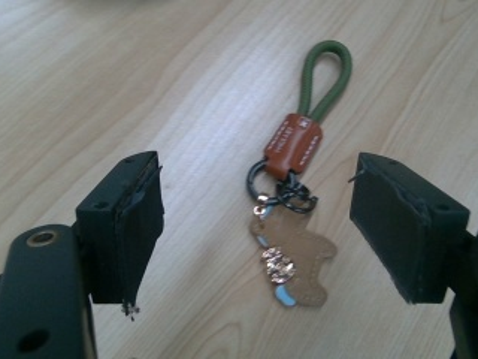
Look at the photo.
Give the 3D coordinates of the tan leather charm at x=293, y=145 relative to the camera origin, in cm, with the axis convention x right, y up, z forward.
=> [3.2, 2.0, 18.7]
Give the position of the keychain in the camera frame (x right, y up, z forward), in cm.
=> [3.3, -3.8, 17.9]
